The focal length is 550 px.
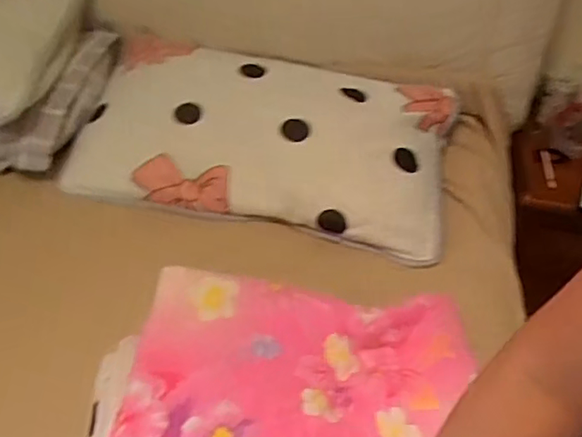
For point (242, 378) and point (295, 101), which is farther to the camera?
point (295, 101)

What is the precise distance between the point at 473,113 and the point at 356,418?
0.764 metres

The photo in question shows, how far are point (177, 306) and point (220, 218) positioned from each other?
1.111ft

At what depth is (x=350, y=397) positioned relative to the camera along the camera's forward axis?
642mm

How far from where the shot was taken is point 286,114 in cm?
104.0

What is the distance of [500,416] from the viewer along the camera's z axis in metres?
0.337

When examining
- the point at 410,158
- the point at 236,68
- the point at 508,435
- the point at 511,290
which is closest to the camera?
the point at 508,435

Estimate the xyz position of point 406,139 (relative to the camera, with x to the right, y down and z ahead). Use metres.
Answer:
(0.216, -0.146, 1.027)

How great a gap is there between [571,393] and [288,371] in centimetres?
37.6

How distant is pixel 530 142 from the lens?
4.021 feet

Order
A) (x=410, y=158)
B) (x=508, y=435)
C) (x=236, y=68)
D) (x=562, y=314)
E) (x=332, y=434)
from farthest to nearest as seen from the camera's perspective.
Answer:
(x=236, y=68), (x=410, y=158), (x=332, y=434), (x=508, y=435), (x=562, y=314)

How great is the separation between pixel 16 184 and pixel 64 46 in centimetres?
32.3

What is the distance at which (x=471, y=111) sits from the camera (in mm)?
1159

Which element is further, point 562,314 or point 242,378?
point 242,378

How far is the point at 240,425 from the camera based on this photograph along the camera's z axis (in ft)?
1.855

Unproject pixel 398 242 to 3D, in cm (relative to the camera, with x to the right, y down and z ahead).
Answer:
(18.3, 4.1, 93.7)

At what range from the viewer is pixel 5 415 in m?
0.618

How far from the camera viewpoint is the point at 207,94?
108.0 cm

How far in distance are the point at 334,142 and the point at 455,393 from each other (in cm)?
51.9

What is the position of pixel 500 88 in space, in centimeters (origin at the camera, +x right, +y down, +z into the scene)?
(45.5, -28.2, 119.6)

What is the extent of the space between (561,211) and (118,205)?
0.865 m

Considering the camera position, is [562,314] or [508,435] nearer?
[562,314]

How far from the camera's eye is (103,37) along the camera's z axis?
1.175 m
